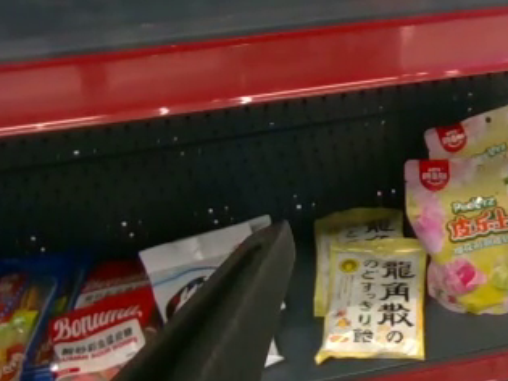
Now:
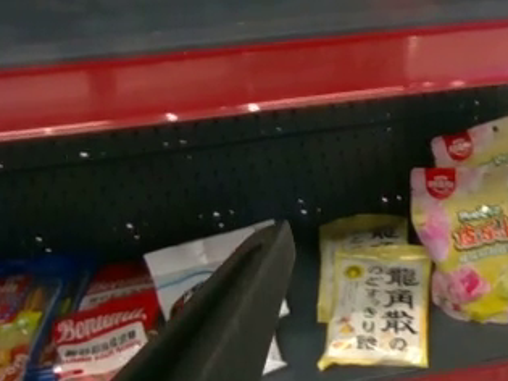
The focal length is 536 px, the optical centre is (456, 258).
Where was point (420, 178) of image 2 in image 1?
[413, 170]
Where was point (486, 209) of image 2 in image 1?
[480, 200]
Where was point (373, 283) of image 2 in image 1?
[368, 276]
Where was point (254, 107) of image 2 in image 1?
[246, 99]
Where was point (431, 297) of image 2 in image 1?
[427, 290]
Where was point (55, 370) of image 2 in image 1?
[52, 368]
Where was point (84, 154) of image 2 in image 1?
[77, 152]
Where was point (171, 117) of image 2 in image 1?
[163, 110]
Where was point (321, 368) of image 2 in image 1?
[318, 362]
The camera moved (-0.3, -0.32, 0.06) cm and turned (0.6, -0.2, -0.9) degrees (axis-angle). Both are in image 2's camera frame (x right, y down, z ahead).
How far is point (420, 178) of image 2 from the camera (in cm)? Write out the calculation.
Same point in image 1: (413, 170)
Lens distortion: small
Without the rotation = (413, 170) rotated by (-0.6, 0.2, 0.9) degrees = (416, 175)
Disparity in x = 416 − 420 = -4 px, too small to triangulate
Depth ≈ 62.0 cm
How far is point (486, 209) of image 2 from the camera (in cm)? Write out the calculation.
Same point in image 1: (480, 200)
Lens distortion: small
Without the rotation = (480, 200) rotated by (-0.6, 0.2, 0.9) degrees = (483, 206)
Disparity in x = 483 − 486 = -3 px, too small to triangulate
Depth ≈ 61.5 cm
